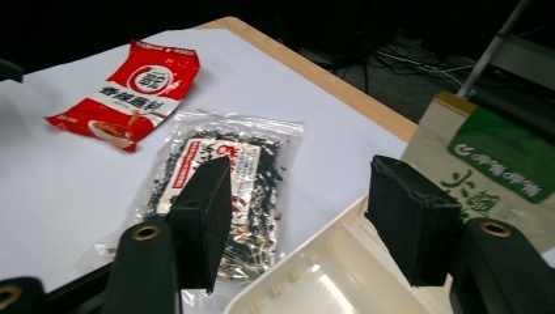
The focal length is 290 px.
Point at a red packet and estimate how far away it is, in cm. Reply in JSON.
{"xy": [118, 114], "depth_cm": 42.3}
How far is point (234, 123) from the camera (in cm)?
42.1
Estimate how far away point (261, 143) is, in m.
0.395
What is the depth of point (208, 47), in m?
0.581
